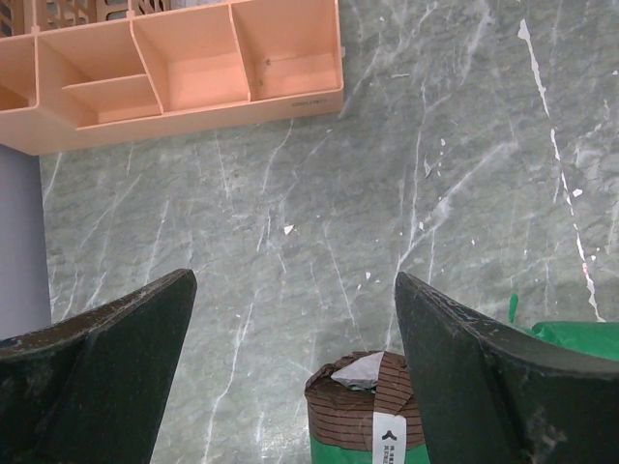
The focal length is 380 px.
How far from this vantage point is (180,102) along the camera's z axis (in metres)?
0.354

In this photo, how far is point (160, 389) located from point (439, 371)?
0.278 feet

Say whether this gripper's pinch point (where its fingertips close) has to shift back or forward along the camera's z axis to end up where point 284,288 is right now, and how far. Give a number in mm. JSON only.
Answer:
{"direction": "forward", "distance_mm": 205}

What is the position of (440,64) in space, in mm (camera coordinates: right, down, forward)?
(129, -166, 366)

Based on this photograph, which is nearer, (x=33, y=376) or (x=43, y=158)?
(x=33, y=376)

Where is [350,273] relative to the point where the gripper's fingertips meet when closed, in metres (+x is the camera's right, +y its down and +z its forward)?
(0.038, 0.017, 0.202)

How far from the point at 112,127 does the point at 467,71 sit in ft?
1.115

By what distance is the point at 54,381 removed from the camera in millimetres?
70

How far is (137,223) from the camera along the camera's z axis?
0.371 m

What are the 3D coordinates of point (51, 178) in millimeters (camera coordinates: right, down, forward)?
(-263, -58, 383)

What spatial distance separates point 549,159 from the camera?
1.143 feet

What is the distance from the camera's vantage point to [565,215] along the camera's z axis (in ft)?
1.121

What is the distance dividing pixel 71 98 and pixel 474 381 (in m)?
0.385

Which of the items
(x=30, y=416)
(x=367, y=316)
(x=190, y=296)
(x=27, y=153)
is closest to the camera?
(x=30, y=416)

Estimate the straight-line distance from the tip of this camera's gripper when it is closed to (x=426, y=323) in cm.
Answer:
5.1

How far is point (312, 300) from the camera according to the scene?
1.151ft

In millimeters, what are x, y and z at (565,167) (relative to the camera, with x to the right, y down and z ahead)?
(238, -62, 346)

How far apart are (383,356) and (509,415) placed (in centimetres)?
20.1

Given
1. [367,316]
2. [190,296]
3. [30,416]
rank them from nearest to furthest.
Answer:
[30,416] → [190,296] → [367,316]

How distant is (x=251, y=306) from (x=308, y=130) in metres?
0.178

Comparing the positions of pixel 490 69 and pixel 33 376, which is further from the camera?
pixel 490 69

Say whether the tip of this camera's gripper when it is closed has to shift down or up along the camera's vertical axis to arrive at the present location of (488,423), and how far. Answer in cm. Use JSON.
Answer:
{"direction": "down", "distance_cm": 1.8}

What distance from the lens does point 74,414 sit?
77 mm

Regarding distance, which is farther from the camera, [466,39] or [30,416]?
[466,39]

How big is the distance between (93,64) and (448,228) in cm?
36.0

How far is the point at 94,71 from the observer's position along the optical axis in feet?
1.164

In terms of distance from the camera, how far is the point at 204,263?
14.26 inches
